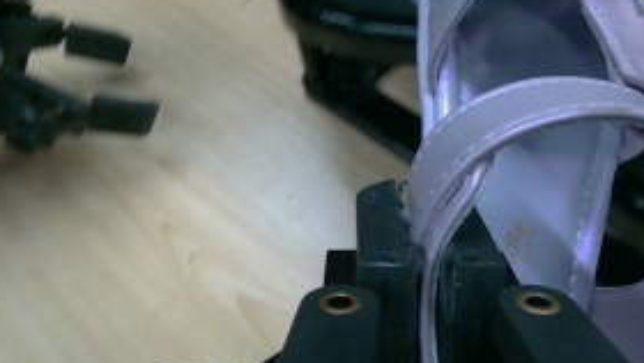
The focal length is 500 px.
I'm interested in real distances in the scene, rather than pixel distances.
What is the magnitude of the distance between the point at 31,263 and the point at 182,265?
0.10 metres

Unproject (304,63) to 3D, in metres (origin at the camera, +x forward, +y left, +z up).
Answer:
(0.334, 0.011, 0.078)

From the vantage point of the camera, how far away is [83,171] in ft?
1.14

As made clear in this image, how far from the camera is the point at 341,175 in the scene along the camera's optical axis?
314 millimetres

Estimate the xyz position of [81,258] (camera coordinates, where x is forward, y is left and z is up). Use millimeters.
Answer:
(314, 144, -47)

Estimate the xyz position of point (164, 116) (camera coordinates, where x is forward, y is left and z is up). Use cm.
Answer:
(36.3, 11.0, 4.6)

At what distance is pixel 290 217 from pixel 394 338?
22.8 cm

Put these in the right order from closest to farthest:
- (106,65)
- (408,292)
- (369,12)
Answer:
(408,292) < (369,12) < (106,65)

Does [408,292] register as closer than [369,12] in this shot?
Yes

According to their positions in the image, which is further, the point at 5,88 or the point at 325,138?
the point at 325,138

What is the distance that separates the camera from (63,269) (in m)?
0.31

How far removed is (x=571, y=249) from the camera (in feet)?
0.43

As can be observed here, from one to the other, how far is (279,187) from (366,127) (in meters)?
0.07

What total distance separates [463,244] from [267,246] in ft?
0.74

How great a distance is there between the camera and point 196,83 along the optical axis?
374mm

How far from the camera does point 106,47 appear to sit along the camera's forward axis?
372 millimetres

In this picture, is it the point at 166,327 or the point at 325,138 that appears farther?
the point at 325,138

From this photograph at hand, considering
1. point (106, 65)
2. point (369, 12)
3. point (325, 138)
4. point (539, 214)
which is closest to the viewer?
point (539, 214)

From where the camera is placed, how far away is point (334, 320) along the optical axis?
0.221 feet

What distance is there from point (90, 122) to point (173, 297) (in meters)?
0.11

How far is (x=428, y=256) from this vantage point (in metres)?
0.09

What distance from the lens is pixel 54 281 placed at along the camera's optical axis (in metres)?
0.31

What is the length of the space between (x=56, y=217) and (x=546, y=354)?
33.7 cm
